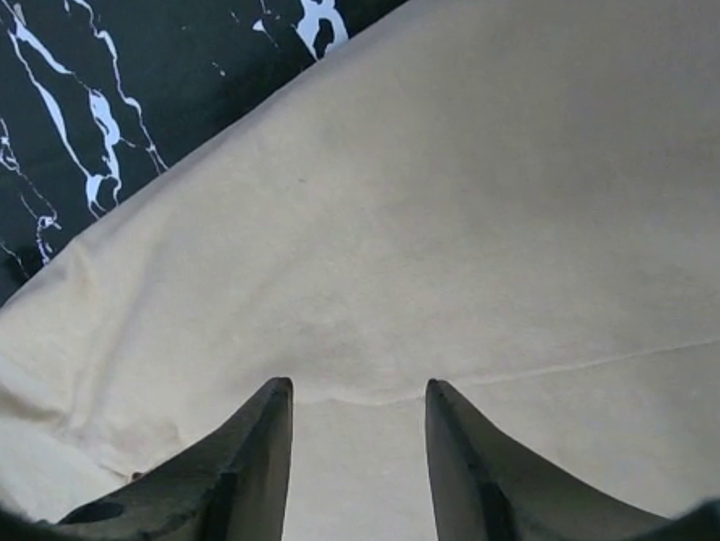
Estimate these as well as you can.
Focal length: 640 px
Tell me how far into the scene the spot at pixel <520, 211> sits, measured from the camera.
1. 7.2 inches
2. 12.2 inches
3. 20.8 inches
1.

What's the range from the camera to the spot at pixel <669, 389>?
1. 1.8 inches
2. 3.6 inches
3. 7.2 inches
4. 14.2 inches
3.

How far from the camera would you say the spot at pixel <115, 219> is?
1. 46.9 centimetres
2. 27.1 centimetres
2.

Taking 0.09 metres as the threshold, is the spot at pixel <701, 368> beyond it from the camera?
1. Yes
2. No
1.

